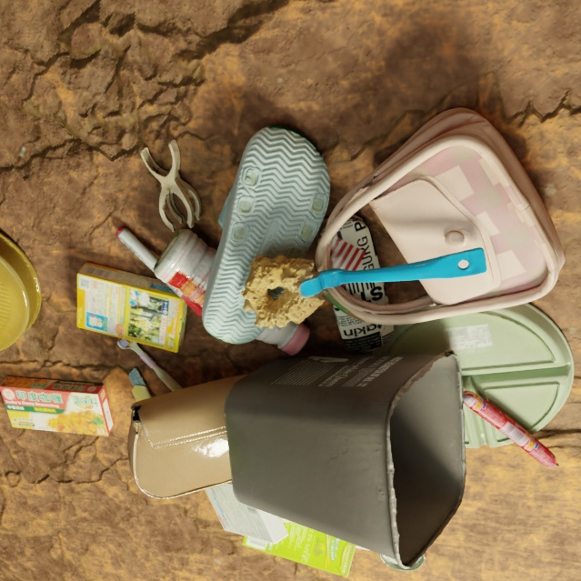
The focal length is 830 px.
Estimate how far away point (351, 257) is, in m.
0.90
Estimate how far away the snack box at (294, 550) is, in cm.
118.3
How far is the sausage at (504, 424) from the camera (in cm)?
97.4
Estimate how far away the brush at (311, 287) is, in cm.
83.6
